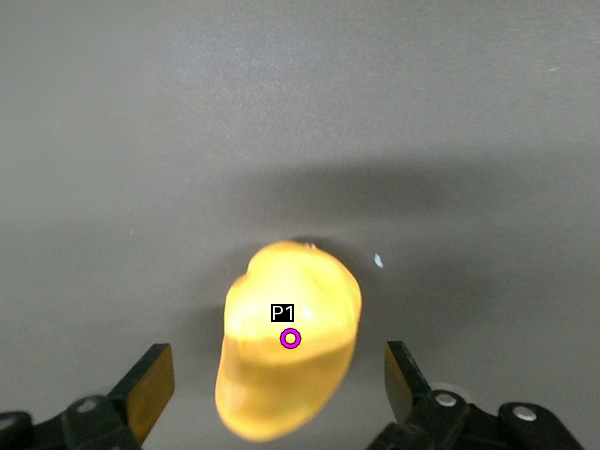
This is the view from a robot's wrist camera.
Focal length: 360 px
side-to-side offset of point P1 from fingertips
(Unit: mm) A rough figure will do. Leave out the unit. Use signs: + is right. +5
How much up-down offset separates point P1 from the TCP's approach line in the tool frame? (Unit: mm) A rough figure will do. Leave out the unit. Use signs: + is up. +20
